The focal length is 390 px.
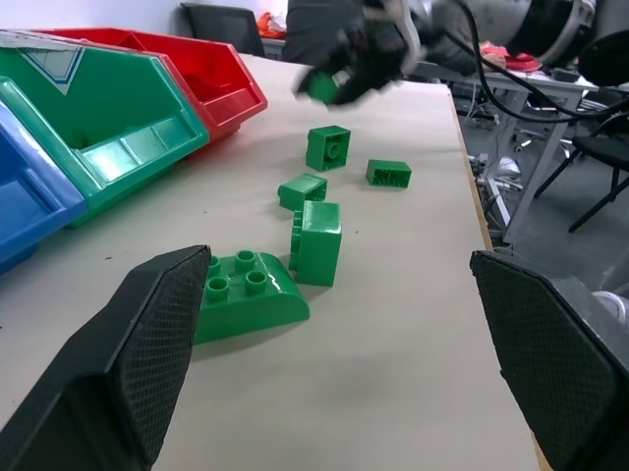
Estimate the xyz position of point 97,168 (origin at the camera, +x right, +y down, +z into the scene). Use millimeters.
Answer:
(-111, -35, 198)

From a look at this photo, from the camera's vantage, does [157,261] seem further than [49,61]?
No

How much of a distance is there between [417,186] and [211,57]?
0.23 m

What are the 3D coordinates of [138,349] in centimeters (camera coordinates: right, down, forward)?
(-2.8, 1.8, 6.2)

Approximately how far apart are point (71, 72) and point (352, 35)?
0.750 feet

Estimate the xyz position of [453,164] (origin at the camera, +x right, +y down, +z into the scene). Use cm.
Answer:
(13.6, -7.0, 37.3)

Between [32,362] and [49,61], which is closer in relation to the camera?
[32,362]

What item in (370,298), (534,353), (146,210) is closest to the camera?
(534,353)

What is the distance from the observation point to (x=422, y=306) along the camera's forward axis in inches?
7.48

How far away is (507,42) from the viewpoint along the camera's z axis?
35.7 cm

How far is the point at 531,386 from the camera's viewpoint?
7.5cm

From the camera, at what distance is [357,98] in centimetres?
35.8

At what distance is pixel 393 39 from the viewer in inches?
12.69

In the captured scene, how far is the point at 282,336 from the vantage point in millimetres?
164

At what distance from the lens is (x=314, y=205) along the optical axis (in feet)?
0.67

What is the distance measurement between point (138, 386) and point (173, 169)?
0.849 ft

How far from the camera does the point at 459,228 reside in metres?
0.27

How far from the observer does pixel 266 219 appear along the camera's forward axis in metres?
0.25

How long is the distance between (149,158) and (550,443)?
0.23m

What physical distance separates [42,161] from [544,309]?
0.20m

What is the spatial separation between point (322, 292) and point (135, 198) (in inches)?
5.72

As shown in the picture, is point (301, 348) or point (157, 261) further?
point (301, 348)

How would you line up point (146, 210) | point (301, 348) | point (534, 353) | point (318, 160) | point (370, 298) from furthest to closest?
point (318, 160)
point (146, 210)
point (370, 298)
point (301, 348)
point (534, 353)
